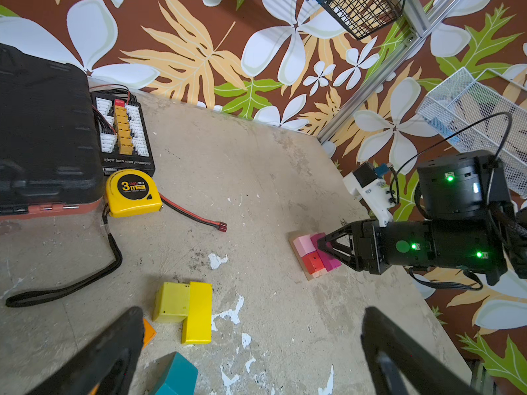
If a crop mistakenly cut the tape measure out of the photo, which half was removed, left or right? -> Left.
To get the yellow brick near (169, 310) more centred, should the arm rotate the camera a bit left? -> Yes.
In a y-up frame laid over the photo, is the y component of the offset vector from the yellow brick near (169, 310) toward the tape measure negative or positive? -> Positive.
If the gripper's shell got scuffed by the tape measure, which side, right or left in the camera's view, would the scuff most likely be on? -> Left.
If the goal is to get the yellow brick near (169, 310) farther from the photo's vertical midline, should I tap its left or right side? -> Right.
